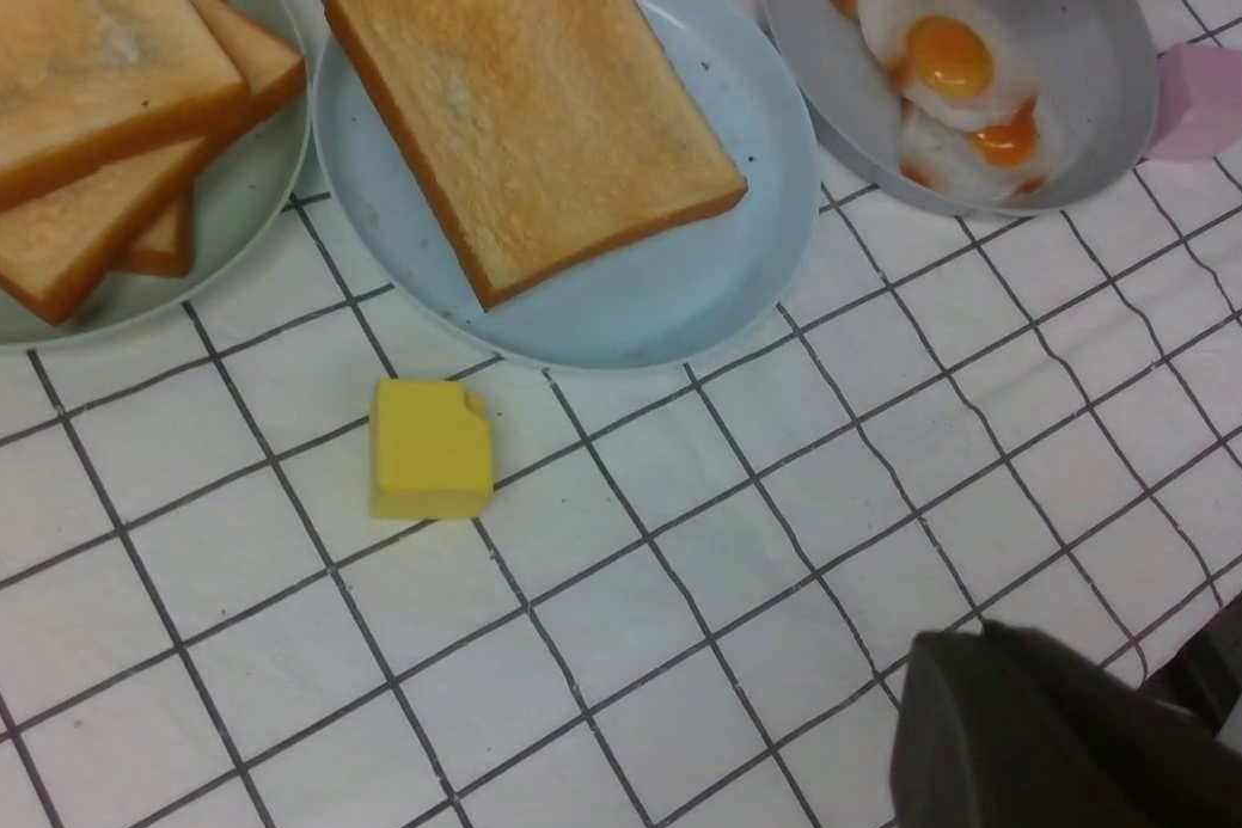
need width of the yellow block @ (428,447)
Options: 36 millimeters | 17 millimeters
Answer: 36 millimeters
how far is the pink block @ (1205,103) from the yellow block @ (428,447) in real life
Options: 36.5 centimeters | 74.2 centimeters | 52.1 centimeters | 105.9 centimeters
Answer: 36.5 centimeters
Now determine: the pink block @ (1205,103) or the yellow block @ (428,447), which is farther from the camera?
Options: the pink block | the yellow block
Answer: the pink block
